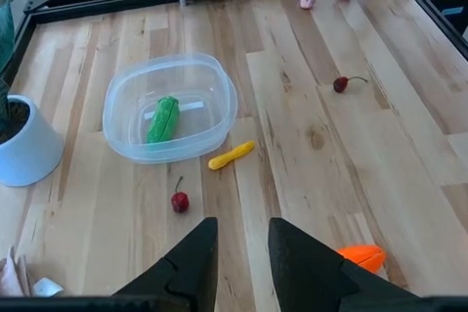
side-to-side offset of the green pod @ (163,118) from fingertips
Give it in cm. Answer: Roughly 8.9 centimetres left for the green pod @ (163,118).
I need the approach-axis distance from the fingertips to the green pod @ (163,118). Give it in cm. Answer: 33.9 centimetres or so.
